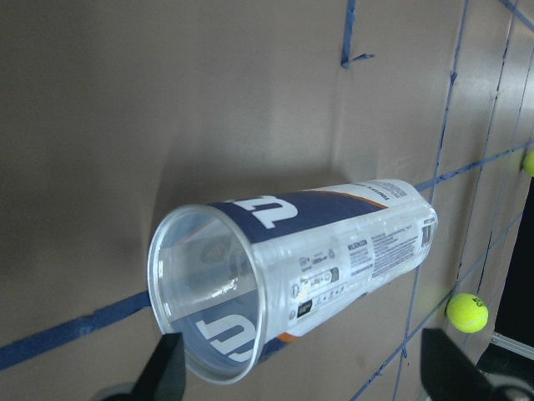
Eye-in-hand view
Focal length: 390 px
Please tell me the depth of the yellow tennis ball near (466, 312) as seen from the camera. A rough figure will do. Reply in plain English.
The camera sees the yellow tennis ball near (466, 312) at a depth of 67 centimetres.
